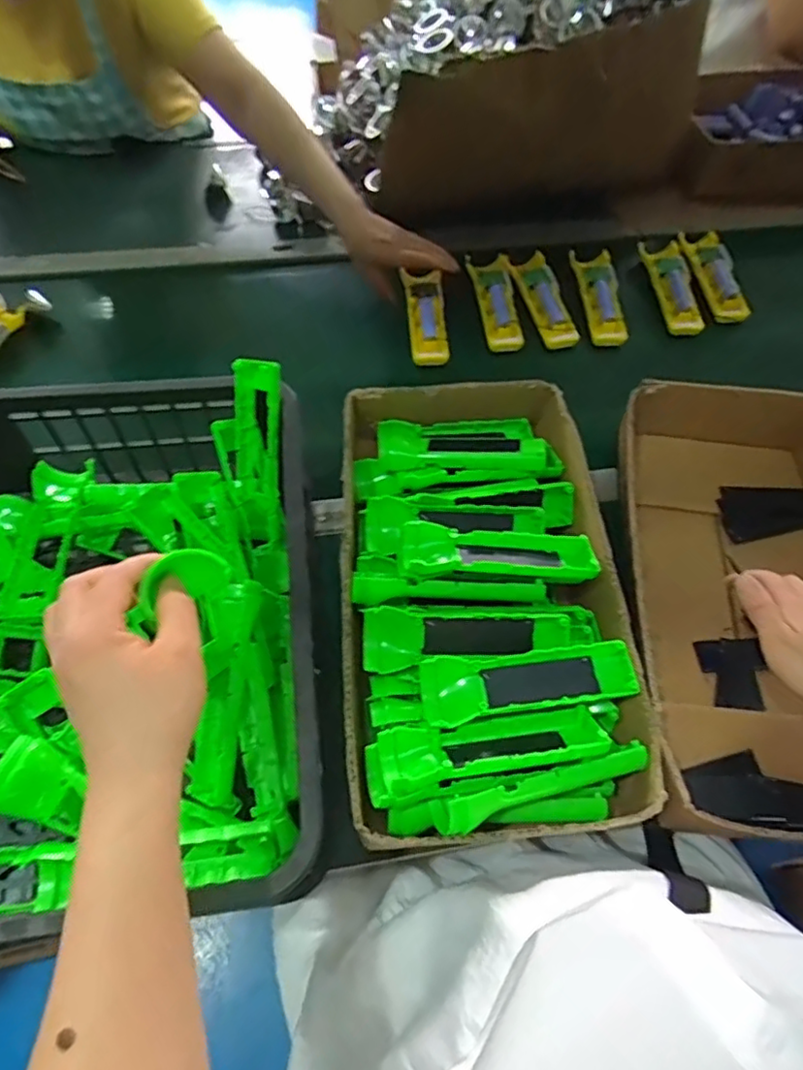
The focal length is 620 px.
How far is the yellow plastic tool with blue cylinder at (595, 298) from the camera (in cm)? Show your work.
Endpoints: (572, 250), (599, 347)
Real span ≈ 13.1 cm
Span in the image = √((599 − 572)² + (347 − 250)²) = 101 px
Distance from the camera = focal length × real span ÷ span in the image = 620 × 13.1 ÷ 101 = 80.4 cm
